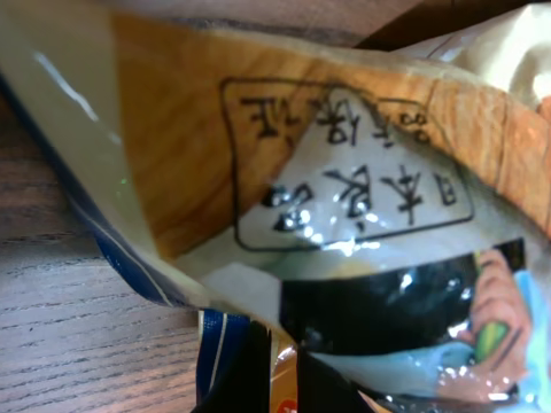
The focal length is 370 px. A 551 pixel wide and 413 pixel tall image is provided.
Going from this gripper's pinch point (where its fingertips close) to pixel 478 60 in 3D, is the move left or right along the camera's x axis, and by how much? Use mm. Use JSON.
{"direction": "right", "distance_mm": 60}

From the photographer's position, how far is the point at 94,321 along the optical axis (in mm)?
96

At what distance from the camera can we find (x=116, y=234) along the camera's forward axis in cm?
7.7

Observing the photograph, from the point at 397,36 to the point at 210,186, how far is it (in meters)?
0.063

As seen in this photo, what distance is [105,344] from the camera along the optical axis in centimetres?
10.2

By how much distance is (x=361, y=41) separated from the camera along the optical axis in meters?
0.091

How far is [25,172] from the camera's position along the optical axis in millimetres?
68

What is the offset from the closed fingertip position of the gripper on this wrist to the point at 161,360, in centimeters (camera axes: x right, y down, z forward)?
(-3.6, 1.5, 2.3)

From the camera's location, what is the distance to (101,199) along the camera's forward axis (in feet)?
0.236

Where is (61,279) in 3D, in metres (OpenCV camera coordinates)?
(-0.048, 0.016, 0.084)

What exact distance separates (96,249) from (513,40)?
5.15 inches

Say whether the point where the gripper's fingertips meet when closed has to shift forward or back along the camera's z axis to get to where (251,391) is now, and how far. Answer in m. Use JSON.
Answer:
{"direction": "back", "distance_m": 0.034}

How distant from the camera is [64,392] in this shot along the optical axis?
10.5 cm

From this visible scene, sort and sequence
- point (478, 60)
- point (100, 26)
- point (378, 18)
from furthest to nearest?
point (478, 60) > point (378, 18) > point (100, 26)

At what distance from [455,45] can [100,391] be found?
145 millimetres

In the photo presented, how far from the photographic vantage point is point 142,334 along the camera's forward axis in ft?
0.352

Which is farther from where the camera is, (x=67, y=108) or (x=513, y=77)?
(x=513, y=77)

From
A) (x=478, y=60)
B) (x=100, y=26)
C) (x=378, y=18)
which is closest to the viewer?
(x=100, y=26)

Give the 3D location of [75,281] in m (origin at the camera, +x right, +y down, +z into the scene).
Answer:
(-0.046, 0.017, 0.086)

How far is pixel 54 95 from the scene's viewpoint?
0.062 m

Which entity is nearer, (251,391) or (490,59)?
(251,391)

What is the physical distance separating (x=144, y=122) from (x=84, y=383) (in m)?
0.083

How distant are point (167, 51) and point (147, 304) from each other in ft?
0.219

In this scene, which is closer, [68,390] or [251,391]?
[251,391]

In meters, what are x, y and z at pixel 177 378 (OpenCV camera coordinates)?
(-0.034, 0.059, 0.128)

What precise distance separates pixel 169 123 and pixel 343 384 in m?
0.056

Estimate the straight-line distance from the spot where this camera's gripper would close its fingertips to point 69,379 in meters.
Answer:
0.060
